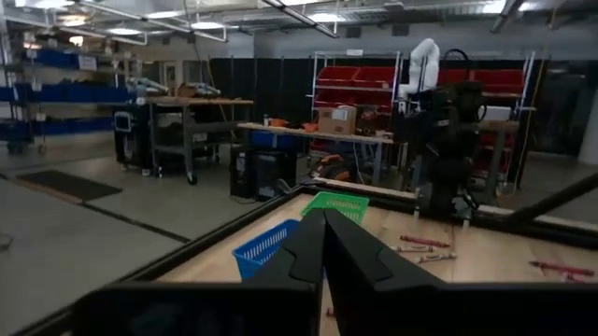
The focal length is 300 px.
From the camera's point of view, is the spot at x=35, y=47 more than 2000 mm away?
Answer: yes
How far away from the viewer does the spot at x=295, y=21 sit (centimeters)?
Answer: It's about 465.7 cm away.
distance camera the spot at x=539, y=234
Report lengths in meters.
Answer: I'd estimate 0.633 m.
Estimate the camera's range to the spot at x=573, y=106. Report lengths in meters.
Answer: Estimated at 3.733 m.
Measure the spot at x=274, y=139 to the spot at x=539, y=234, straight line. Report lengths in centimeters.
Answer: They're about 304.1 cm apart.
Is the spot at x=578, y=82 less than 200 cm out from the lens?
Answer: no
